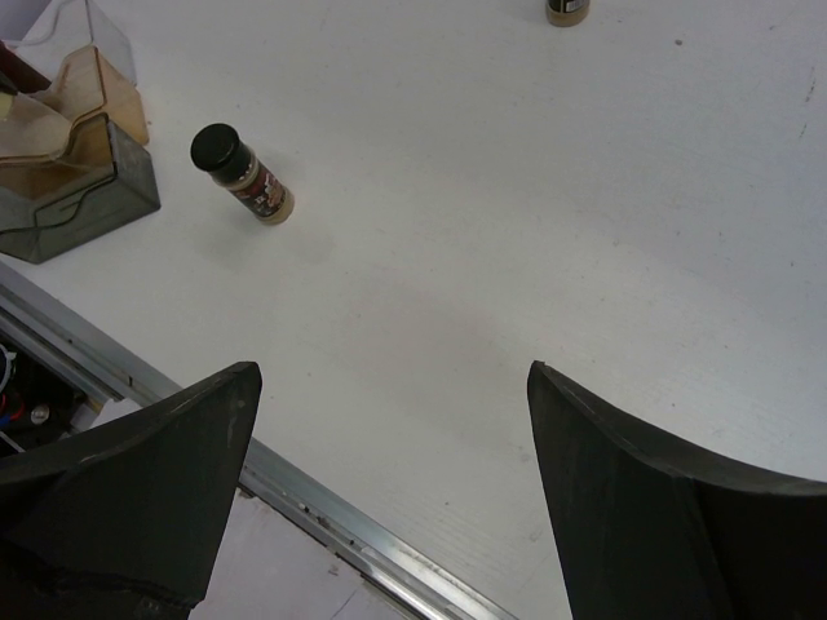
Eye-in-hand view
**Question:** Lateral offset direction of the mid-table jar seen at x=240, y=171 relative to the TCP: left or right?
**Answer:** left

**Question:** What advance is still needed to bring the fingertips level with the mid-table jar seen at x=240, y=171?
**Answer:** 25.8 cm

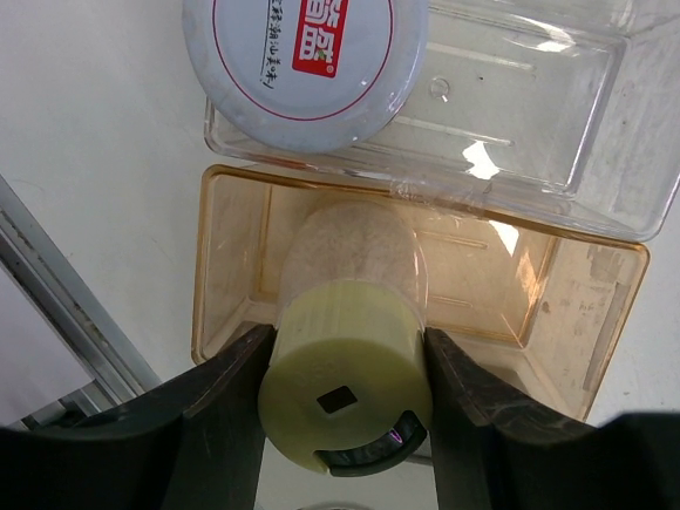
**Question:** What advance is still needed to bring the fingertips level with the white-capped jar seen at x=307, y=53?
**Answer:** 3.3 cm

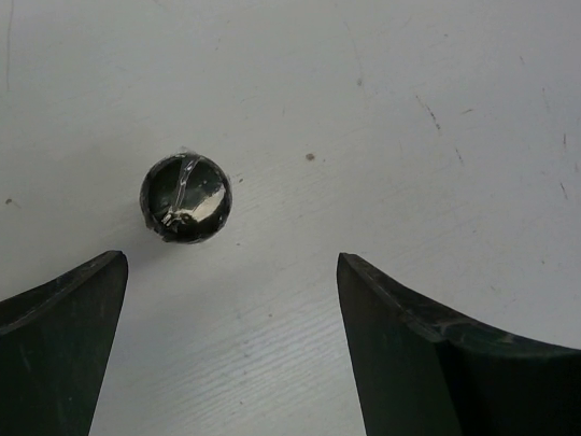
**Question:** What advance is still needed to bring the fingertips level with the black-capped jar?
**Answer:** 4.2 cm

